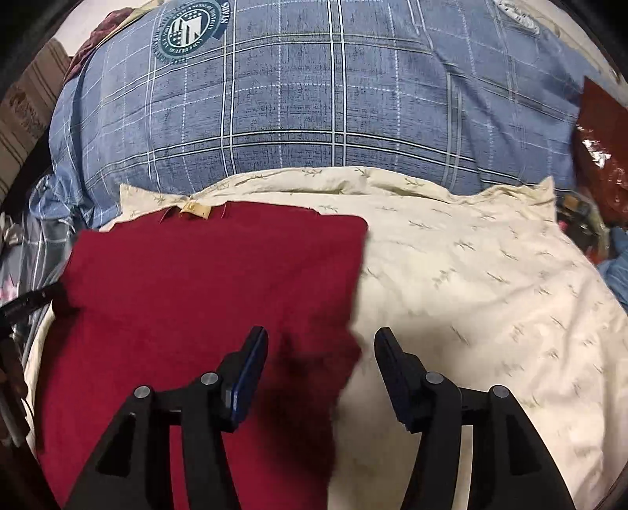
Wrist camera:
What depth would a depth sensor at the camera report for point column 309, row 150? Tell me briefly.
Close to 288mm.
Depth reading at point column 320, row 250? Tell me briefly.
193mm, roughly.
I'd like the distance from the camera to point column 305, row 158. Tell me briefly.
Somewhere near 294mm.
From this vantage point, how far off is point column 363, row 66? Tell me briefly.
Roughly 224mm.
